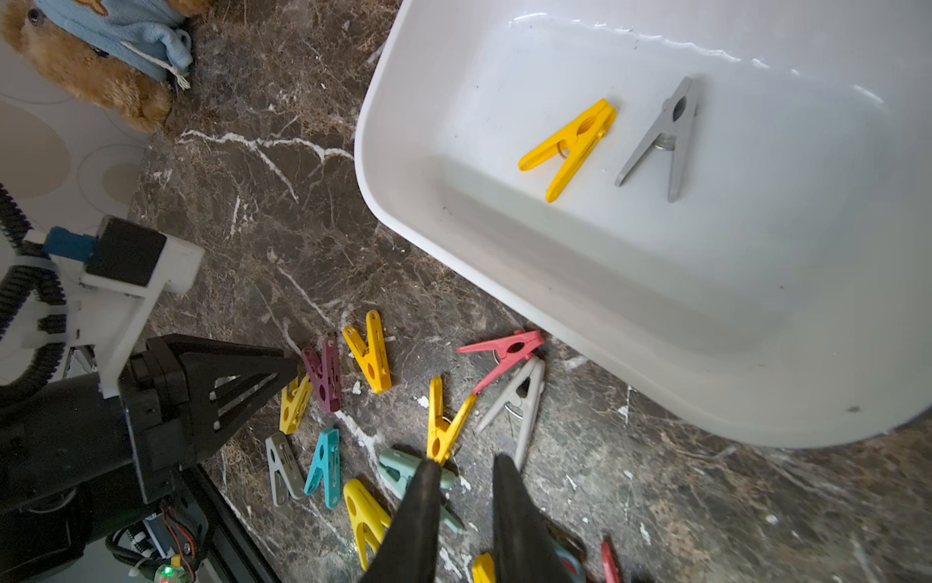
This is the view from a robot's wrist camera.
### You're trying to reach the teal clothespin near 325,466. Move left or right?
Going by the photo, left.

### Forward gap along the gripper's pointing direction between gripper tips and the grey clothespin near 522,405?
Approximately 80 millimetres.

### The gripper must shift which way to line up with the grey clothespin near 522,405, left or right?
For the grey clothespin near 522,405, it's right.

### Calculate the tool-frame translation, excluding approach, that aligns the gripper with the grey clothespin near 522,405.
Shift 33 millimetres right and 54 millimetres down.

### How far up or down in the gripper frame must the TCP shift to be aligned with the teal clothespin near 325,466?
Go 143 millimetres down.

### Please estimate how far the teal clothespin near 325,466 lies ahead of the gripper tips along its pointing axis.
The teal clothespin near 325,466: 109 millimetres.

